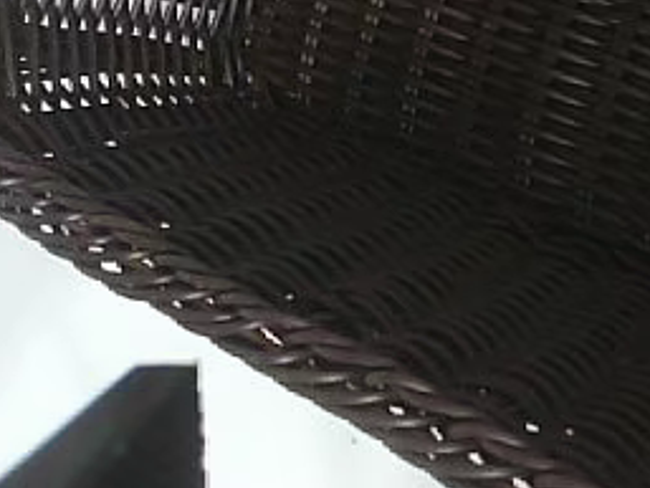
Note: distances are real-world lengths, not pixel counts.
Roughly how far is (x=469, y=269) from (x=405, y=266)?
0.02 m

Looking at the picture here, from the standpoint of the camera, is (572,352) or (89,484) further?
(572,352)

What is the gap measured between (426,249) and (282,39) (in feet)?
0.34

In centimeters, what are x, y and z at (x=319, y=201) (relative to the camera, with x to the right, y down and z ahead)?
(-0.1, -1.1, 34.4)

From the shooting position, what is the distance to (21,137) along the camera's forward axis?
1.142ft

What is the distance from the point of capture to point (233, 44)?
40.4cm

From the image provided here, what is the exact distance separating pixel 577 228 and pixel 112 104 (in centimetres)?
13.5

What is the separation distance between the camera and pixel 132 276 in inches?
12.04

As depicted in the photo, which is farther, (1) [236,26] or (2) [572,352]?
(1) [236,26]

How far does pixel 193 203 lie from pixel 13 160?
0.148ft

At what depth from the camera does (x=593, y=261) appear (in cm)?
33.0

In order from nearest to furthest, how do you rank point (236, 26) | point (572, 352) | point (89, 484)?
point (89, 484), point (572, 352), point (236, 26)

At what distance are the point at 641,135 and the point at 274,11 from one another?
12.7 centimetres

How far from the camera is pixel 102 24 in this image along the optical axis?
0.38 metres

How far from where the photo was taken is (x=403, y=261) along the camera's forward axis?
31.6 centimetres

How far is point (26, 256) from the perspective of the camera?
45.5 cm

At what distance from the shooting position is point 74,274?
17.57 inches

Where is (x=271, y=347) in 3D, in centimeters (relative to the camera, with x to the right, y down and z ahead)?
(-1.1, 2.2, 28.2)

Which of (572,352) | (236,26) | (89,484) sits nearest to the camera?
(89,484)

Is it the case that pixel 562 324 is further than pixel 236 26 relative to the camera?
No

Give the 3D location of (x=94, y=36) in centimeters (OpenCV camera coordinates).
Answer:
(-6.5, -5.9, 37.7)

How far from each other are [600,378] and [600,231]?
0.07m

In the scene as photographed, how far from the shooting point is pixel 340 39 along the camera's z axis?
1.268 feet
